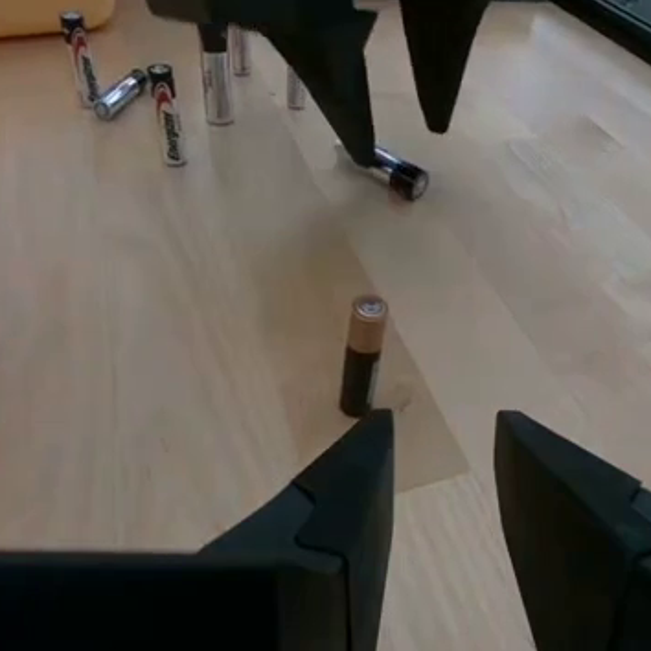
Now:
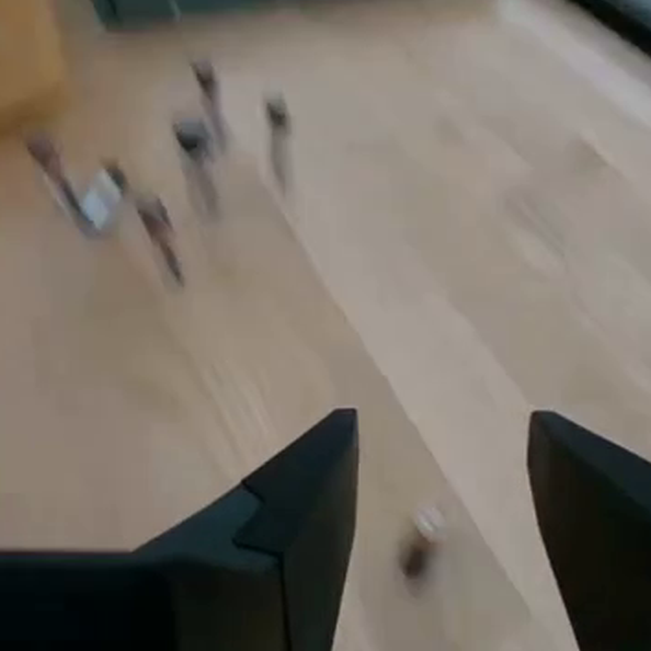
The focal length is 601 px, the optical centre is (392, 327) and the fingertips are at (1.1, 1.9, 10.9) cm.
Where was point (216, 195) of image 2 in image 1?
[229, 103]
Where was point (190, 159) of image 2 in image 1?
[211, 55]
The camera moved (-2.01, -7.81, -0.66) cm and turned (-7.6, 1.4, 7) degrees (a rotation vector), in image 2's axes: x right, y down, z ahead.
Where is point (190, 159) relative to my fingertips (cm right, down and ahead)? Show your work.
Match in image 1: (211, 55)
Lens distortion: small
With the camera's turn undone = (211, 55) rotated by (7.6, -1.4, -7) degrees = (142, -23)
Parallax in y = -23 − 159 = -182 px
Pixels from centre = -23 − 327 = -350 px
Depth = (focal length × move down − pixels from centre × move ahead) / parallax = (601 × (-7.81) − (-350) × (-0.66)) / (-182) = (-4693.81 − 231) / (-182) = -4924.81 / (-182) = 27.1 cm
Right of the camera = (x − centre x) × depth / focal length = (190 − 392) × 27.1 / 601 = -9.1 cm
Down from the camera = (y − centre y) × depth / focal length = (159 − 327) × 27.1 / 601 = -7.6 cm
Offset = (right, down, depth) − fingertips = (-9.1, -7.6, 27.1) − (1.1, 1.9, 10.9) = (-10.2, -9.5, 16.2) cm
Between the fingers? no
